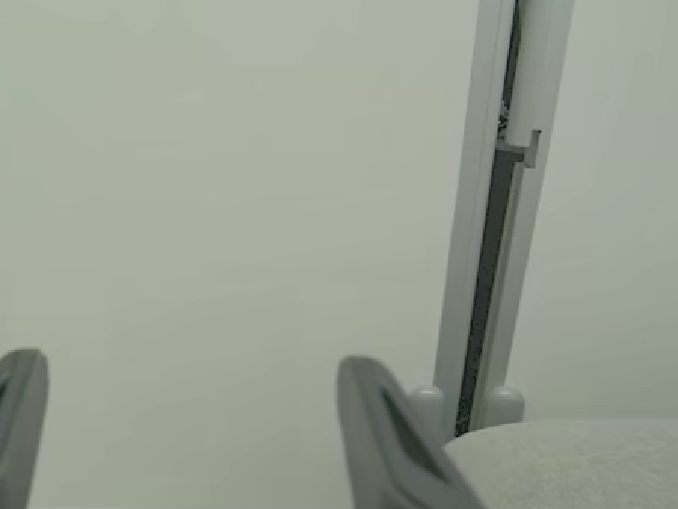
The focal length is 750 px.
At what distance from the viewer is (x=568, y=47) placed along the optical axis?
2.327ft

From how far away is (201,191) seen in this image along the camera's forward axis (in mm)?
699

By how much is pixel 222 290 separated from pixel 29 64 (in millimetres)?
277

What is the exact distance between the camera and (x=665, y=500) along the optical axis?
419 mm

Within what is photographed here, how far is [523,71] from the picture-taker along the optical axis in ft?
2.354

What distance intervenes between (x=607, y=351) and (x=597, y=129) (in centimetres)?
22.8

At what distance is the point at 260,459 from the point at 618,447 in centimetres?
41.6

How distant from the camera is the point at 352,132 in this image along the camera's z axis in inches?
27.74

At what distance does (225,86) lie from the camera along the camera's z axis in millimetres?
676

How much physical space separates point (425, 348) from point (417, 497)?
0.705 m

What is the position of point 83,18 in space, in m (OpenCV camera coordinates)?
(-0.223, -0.207, 0.642)

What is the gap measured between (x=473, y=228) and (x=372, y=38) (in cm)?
20.3

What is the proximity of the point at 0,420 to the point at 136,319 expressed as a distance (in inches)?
26.19

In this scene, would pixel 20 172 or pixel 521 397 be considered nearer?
pixel 20 172

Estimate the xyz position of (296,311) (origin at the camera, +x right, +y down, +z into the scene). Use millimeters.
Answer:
(-43, 58, 749)

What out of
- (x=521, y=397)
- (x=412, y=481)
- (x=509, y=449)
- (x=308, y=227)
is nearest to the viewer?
(x=412, y=481)

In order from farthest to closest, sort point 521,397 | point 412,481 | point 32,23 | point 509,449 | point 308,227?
point 521,397
point 308,227
point 32,23
point 509,449
point 412,481

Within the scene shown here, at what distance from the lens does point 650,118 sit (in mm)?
736

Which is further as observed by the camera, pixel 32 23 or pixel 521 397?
pixel 521 397

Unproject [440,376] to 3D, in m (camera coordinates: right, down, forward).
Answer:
(0.103, 0.129, 0.792)

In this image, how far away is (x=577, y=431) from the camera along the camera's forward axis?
511mm

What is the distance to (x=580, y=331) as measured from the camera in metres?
0.797

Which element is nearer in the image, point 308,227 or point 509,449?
point 509,449
